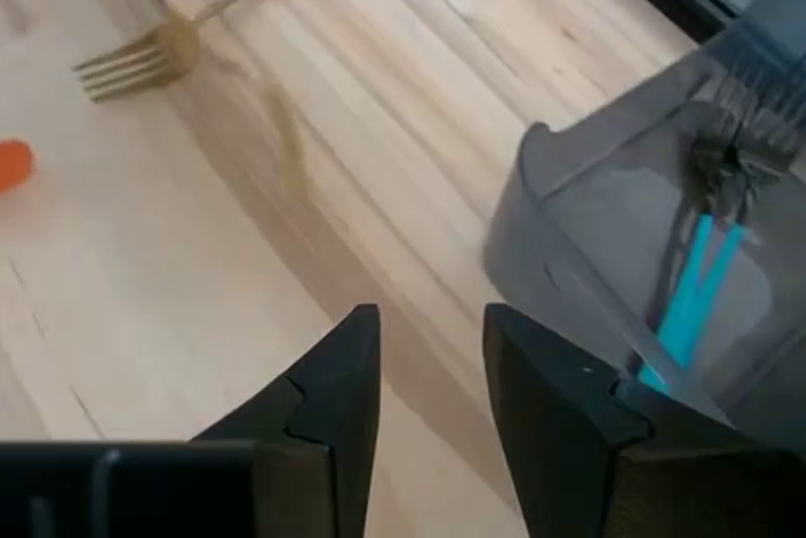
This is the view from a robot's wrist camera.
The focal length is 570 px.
The approach-axis offset between the TCP and the gold fork is 197 mm.
In this image, the depth of the slim utensil located at <0, 170> is roughly 243 mm.
I need to move sideways to line up with the slim utensil located at <0, 170>, and the move is 178 mm to the left.
Relative to the end effector, the gold fork falls on the left.
